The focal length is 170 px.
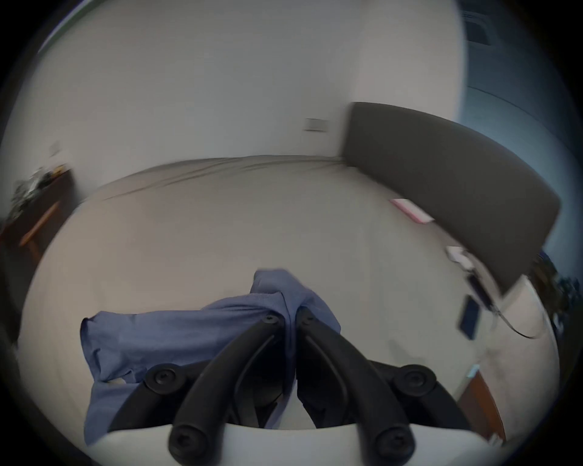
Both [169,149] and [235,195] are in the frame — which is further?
[169,149]

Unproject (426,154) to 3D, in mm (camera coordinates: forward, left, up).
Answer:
(617, -663, 389)

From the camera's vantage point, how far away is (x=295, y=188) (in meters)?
0.737

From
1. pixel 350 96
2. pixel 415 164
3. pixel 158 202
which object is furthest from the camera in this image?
pixel 350 96

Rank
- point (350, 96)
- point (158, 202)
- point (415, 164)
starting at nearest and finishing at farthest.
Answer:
1. point (158, 202)
2. point (415, 164)
3. point (350, 96)

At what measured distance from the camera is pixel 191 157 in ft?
3.071

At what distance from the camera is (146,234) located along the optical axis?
42.0 cm

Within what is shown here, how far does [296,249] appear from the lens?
17.45 inches

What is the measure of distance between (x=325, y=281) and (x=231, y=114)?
108.4 cm

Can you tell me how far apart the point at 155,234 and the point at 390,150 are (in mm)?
1177

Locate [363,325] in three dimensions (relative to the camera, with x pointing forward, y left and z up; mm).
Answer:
(293, -142, -183)

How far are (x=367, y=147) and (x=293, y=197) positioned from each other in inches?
28.76

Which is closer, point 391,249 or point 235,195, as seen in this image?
point 391,249

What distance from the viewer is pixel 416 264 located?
1.429 feet

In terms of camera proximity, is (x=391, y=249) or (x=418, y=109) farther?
(x=418, y=109)

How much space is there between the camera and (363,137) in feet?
3.251

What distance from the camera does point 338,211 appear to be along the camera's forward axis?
0.616 metres

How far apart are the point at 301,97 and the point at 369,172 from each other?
695 mm

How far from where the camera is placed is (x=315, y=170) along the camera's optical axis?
0.963 metres

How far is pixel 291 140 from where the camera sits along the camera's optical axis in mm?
1123

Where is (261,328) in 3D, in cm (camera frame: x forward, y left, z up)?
(7.9, 1.6, -4.8)

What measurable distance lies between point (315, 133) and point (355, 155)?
1.109ft

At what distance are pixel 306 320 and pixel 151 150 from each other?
1283 mm
